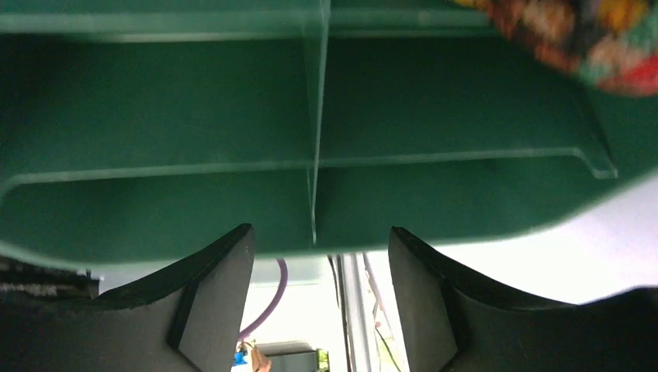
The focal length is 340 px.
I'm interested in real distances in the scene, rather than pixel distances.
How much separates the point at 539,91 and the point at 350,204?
0.324 ft

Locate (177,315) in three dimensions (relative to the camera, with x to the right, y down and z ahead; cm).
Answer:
(-3.0, 2.6, 6.8)

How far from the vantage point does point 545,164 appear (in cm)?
16.3

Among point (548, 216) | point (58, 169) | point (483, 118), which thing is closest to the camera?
point (58, 169)

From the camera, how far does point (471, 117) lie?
134mm

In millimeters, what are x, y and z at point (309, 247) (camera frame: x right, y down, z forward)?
(-8, 30, 163)

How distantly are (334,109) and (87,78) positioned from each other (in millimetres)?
96

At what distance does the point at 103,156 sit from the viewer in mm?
114

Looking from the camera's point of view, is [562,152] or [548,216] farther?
[548,216]

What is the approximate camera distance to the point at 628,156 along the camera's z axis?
12.3cm

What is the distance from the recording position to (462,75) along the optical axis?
0.472ft

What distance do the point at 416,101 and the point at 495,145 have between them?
3.5 centimetres

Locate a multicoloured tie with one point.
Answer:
(579, 36)

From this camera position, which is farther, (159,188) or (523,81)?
(159,188)

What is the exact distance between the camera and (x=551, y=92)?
143 mm

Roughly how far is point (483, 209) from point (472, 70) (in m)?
0.073

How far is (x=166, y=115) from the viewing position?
0.122 m

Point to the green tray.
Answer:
(155, 101)

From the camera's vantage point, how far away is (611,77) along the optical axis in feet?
0.217
